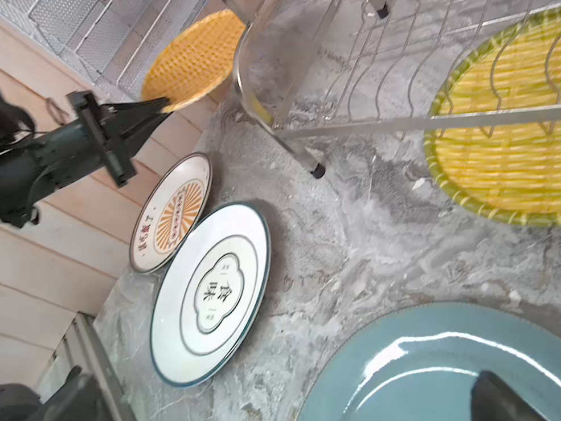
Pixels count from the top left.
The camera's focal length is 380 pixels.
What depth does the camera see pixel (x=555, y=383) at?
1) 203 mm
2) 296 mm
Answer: 1) 203 mm
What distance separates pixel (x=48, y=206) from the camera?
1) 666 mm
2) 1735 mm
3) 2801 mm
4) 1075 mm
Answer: 1) 666 mm
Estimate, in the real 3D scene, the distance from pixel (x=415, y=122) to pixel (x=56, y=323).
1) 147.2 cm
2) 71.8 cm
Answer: 2) 71.8 cm
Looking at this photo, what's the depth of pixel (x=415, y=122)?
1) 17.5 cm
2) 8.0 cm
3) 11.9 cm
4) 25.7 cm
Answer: 4) 25.7 cm
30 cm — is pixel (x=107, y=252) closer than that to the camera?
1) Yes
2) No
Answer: 2) No
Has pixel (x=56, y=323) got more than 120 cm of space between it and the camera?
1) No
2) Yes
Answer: 1) No
